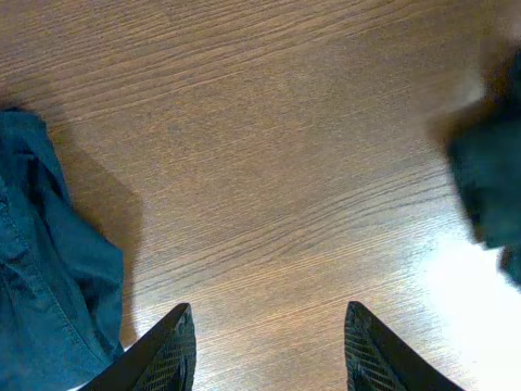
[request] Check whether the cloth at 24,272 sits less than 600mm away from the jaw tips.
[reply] Yes.
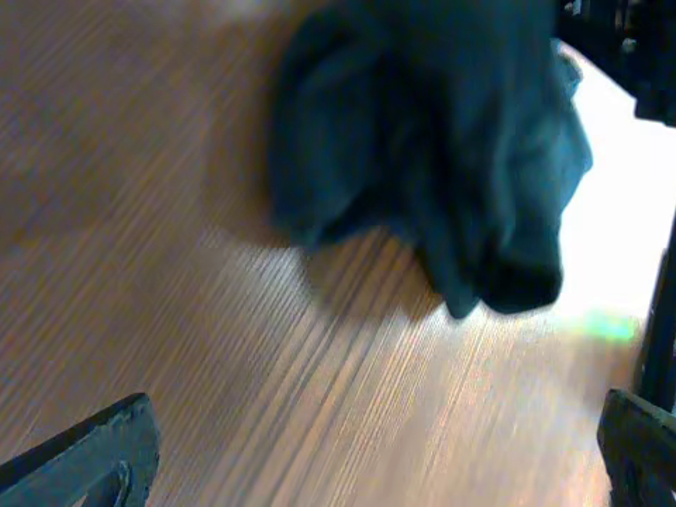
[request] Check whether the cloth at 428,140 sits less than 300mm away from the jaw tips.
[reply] Yes.
